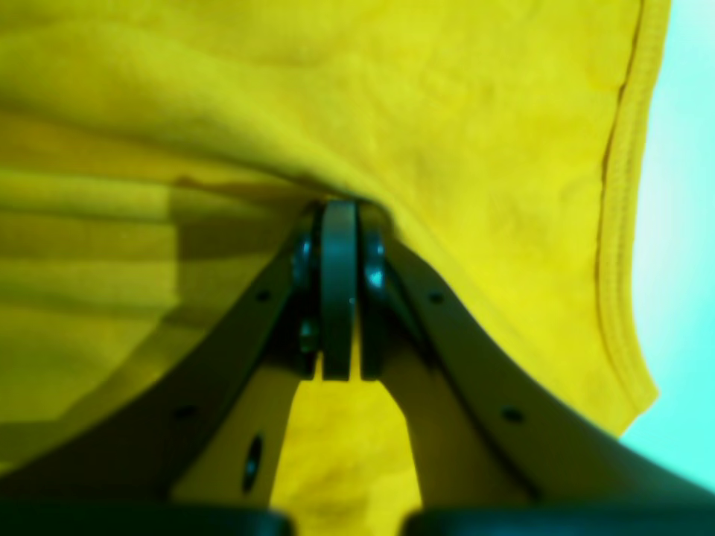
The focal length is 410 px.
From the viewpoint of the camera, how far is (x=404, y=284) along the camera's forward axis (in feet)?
0.279

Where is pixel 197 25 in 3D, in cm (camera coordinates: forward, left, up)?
(9.3, 3.7, 5.6)

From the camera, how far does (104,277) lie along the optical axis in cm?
10.1

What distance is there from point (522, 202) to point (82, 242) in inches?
4.60

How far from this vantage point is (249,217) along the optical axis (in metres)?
0.103

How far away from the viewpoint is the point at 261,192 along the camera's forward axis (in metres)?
0.103

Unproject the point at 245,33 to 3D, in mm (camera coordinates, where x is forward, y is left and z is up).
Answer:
(95, 26, 55)

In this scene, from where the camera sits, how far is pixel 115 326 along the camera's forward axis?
10.5 cm

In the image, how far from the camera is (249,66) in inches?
3.82

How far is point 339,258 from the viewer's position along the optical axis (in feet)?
0.280

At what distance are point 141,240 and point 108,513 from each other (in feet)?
0.253

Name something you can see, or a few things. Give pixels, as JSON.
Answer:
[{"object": "stitched hem", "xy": [618, 223]}]

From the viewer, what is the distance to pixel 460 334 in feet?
0.238

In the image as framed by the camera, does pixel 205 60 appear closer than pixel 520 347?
Yes

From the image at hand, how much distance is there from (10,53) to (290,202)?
67mm

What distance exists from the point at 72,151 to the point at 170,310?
0.045 metres
